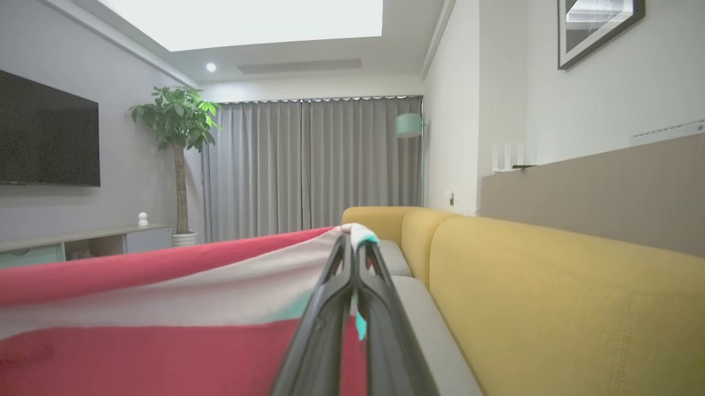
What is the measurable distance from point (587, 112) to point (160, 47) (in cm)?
362.4

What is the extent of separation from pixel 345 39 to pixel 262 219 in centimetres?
233.2

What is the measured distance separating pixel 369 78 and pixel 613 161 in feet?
10.51

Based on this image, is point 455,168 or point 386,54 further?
point 386,54

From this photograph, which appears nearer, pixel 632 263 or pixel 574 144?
pixel 632 263

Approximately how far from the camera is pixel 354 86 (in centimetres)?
341.7

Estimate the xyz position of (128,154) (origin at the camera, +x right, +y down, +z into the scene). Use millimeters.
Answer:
(-2190, -639, 2587)

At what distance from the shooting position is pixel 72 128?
1996mm

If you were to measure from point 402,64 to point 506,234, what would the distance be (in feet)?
10.11

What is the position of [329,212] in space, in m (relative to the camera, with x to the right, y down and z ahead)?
(-0.310, -0.107, 3.585)

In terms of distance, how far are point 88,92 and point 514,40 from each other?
3225 mm

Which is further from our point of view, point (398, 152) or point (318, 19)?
point (398, 152)

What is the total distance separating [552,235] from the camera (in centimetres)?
62.2

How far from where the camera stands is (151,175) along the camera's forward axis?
2851 mm

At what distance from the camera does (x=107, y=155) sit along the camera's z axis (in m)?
2.37

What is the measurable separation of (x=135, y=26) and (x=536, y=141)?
3281 mm

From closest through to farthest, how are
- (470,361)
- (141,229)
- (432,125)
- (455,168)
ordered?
(470,361) < (455,168) < (141,229) < (432,125)

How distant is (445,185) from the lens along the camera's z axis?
227.9 cm

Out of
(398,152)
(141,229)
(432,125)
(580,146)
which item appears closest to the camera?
(580,146)

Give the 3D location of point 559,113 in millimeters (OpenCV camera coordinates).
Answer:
(966, -501, 1244)

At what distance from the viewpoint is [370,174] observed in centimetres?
352.0

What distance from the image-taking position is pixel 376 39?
2680mm

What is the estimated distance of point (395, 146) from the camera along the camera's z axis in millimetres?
3474
